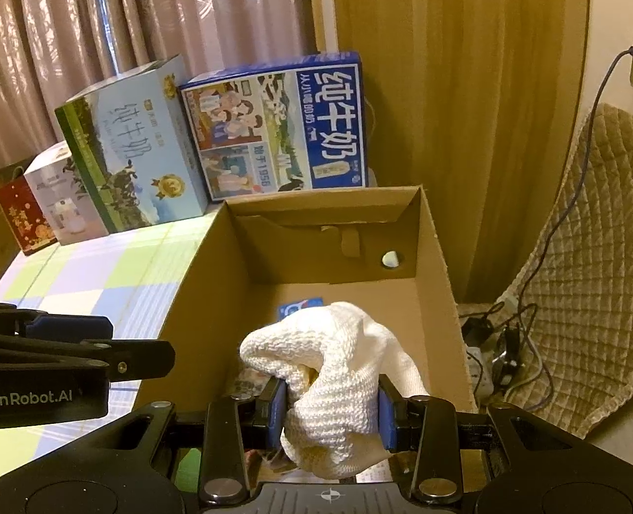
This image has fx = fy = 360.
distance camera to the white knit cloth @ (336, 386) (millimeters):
112
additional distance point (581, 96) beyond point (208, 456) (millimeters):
510
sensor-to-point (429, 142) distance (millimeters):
665
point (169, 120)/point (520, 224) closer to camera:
point (169, 120)
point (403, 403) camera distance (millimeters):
99
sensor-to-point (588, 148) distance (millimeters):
514
